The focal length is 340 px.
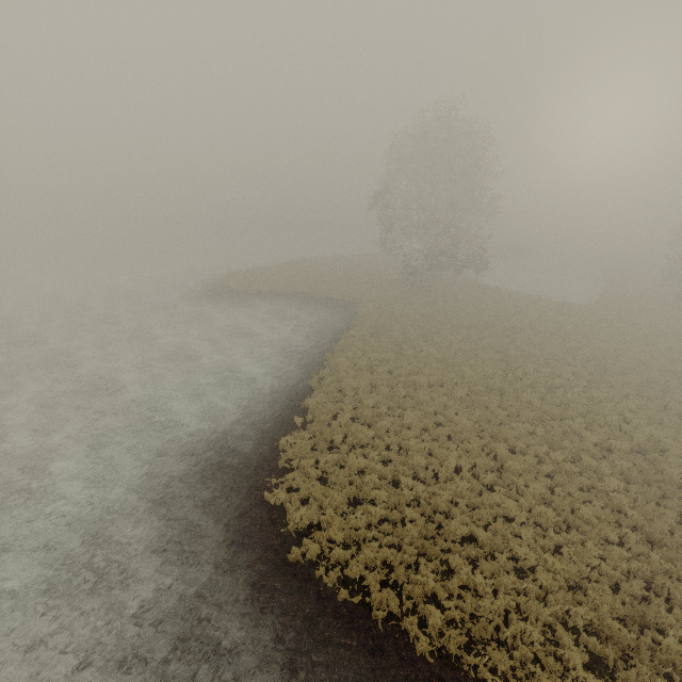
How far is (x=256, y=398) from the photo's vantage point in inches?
735

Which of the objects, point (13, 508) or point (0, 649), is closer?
point (0, 649)

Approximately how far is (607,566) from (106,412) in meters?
21.3

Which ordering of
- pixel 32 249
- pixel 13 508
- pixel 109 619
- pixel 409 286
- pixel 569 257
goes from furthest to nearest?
pixel 569 257, pixel 32 249, pixel 409 286, pixel 13 508, pixel 109 619

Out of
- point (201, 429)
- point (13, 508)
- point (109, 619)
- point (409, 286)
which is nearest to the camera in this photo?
point (109, 619)

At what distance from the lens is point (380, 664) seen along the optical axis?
835 cm

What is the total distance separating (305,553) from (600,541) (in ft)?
31.6

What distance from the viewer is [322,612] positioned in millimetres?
9320

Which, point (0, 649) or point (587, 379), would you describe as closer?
point (0, 649)

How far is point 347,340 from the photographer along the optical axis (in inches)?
991

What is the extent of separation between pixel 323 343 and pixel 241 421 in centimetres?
1012

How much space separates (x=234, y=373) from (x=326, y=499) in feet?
36.3

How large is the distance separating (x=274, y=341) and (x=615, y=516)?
20.9 metres

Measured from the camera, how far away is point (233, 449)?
49.1 feet

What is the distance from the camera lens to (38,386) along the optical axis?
18969mm

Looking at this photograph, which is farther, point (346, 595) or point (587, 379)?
point (587, 379)

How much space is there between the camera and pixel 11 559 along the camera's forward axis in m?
10.4

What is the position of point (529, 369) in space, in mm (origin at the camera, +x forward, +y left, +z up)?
(21891, -12074, -1813)

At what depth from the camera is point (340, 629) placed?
8.98 m

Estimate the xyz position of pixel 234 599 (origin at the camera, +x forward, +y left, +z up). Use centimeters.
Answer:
(956, 297, -725)

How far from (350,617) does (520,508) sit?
711cm
